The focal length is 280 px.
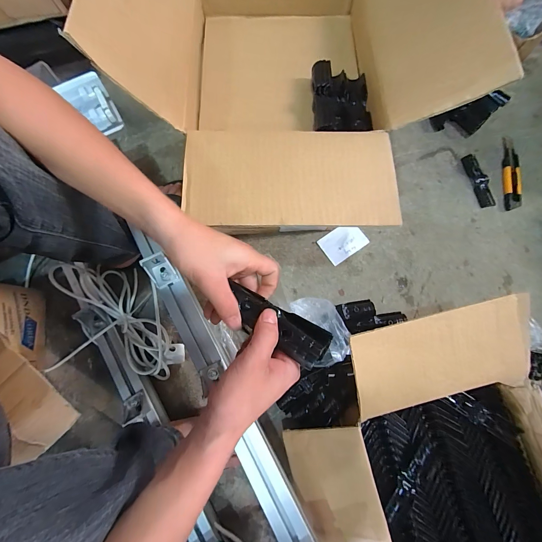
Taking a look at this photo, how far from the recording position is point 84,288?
531mm

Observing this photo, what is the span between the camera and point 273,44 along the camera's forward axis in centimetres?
49.3

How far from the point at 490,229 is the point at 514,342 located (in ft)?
1.078

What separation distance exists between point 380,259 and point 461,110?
387 millimetres

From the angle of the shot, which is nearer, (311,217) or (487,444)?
(311,217)

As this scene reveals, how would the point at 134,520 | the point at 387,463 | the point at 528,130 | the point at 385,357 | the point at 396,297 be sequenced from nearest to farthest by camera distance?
the point at 134,520, the point at 385,357, the point at 387,463, the point at 396,297, the point at 528,130

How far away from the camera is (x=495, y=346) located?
39.9 centimetres

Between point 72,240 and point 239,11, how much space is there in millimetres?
493

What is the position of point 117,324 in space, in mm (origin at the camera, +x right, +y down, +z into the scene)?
(-287, 101, 524)

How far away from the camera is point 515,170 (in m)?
0.639

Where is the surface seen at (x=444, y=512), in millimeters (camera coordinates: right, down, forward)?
(269, 374, 433)

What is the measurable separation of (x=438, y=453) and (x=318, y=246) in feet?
1.364

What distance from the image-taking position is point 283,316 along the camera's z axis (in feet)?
0.970

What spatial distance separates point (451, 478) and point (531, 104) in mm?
868

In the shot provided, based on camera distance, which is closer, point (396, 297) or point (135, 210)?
point (135, 210)

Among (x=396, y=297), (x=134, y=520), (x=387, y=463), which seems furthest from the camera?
(x=396, y=297)

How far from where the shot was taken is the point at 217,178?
0.344m

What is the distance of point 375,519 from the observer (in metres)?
0.378

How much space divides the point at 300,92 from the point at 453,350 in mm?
460

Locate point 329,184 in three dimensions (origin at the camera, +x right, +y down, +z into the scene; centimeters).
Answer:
(7.1, -10.5, 34.0)

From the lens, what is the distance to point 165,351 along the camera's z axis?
1.645ft

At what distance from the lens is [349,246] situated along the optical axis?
612mm

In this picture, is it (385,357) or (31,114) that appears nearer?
(31,114)
